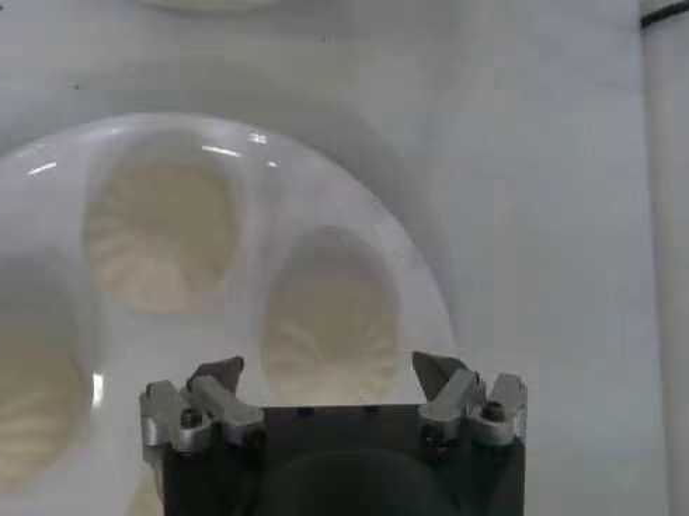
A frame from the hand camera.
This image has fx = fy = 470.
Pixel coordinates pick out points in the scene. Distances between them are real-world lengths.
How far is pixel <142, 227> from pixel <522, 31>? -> 290 mm.
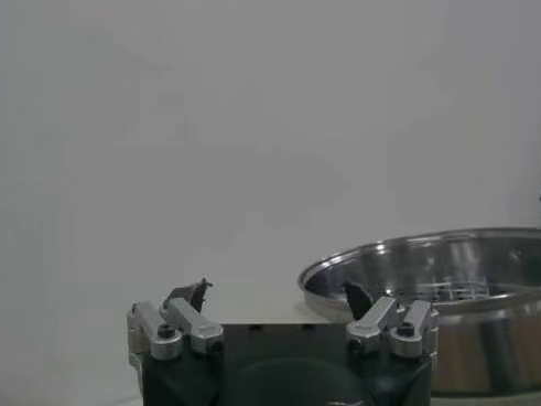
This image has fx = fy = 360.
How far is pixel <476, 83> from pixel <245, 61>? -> 530 mm.
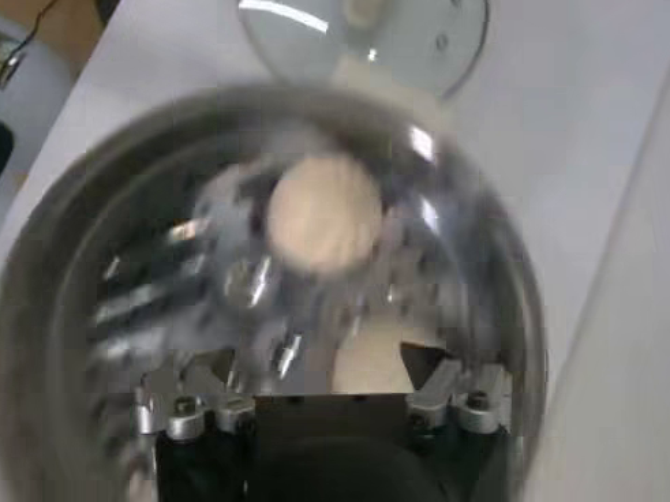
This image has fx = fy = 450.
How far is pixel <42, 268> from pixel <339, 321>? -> 178 mm.
